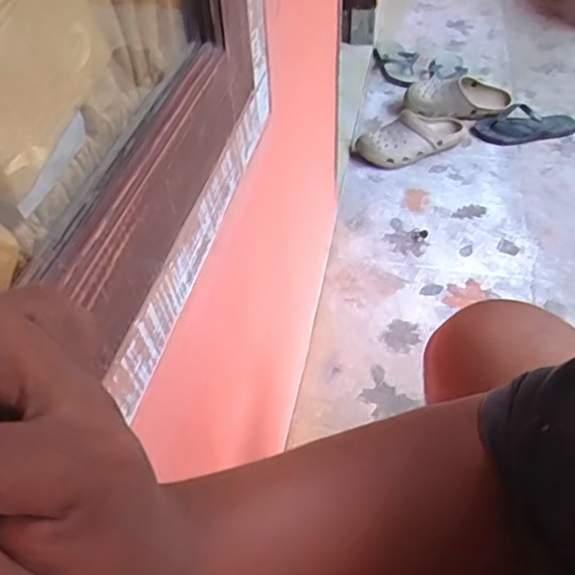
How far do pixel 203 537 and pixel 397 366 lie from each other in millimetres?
834

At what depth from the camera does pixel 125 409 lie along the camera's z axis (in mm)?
364

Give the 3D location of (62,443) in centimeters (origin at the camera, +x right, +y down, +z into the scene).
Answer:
(-6.6, 4.6, 18.4)

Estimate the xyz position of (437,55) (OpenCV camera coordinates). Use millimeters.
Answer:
(442, -680, 1822)

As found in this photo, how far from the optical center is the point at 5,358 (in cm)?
18.8

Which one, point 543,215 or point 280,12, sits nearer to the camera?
point 280,12

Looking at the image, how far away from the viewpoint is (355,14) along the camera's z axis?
186.0 centimetres

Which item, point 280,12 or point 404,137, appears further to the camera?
point 404,137

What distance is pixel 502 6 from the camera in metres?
1.921

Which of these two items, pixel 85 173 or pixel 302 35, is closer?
pixel 85 173

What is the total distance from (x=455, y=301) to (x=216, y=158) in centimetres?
79.8

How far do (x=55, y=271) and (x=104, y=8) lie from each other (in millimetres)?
153

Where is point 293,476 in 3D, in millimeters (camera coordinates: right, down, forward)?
(3, 90, 296)

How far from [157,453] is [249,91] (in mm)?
727

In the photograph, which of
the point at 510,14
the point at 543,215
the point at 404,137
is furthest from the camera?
the point at 510,14

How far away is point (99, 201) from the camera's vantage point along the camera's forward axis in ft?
1.080

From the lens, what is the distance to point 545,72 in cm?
165.6

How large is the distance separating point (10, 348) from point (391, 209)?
1.226m

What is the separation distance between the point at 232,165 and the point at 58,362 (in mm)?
327

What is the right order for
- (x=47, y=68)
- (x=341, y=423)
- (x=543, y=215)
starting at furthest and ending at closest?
(x=543, y=215), (x=341, y=423), (x=47, y=68)

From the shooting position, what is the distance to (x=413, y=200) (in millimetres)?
1379

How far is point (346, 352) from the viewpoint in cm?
111.0

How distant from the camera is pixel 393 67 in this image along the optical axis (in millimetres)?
1817
